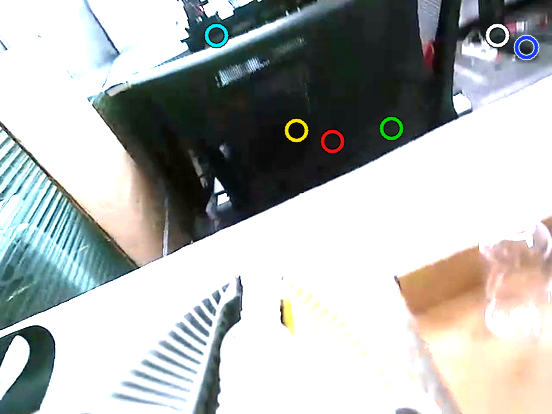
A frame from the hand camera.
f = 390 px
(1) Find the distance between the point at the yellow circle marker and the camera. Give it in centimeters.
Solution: 61.8
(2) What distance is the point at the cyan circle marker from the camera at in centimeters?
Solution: 81.9
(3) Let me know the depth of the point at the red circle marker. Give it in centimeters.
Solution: 65.6
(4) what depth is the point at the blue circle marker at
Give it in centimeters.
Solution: 176.1
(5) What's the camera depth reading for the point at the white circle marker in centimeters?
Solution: 182.2
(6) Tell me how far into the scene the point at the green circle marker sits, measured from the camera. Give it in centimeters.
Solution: 68.9
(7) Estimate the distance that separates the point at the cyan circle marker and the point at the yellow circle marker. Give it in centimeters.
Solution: 35.0
